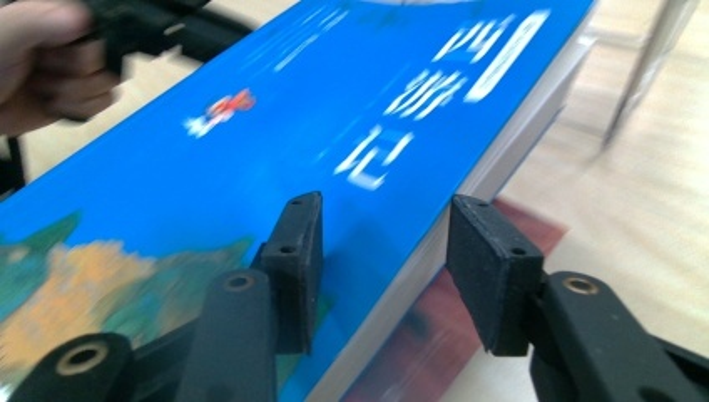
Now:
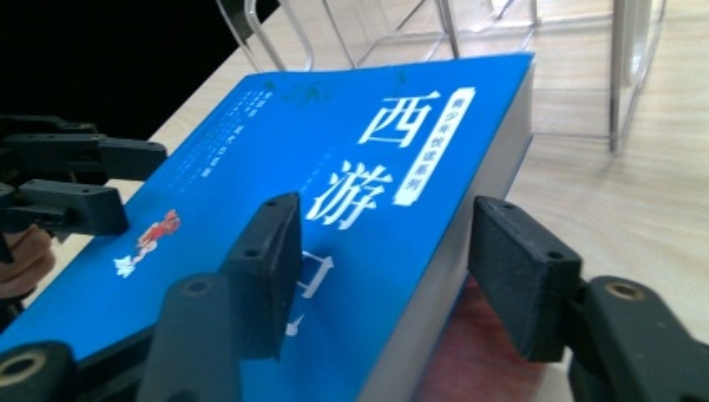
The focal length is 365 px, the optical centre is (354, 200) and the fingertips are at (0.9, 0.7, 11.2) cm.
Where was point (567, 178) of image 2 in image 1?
[562, 159]
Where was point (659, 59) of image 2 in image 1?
[660, 82]
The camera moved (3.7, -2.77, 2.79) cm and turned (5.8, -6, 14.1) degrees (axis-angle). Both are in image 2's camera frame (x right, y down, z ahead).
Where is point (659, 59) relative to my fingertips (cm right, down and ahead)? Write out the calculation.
Same point in image 1: (660, 82)
Lens distortion: small, but the point shifts too little to triangulate reliably
Estimated depth ≈ 21.8 cm
Right of the camera ≈ 18.5 cm
Down from the camera ≈ -8.5 cm
Offset = (right, down, depth) - fingertips = (18.5, -8.5, 21.8) - (0.9, 0.7, 11.2) = (17.6, -9.2, 10.6) cm
Between the fingers? no
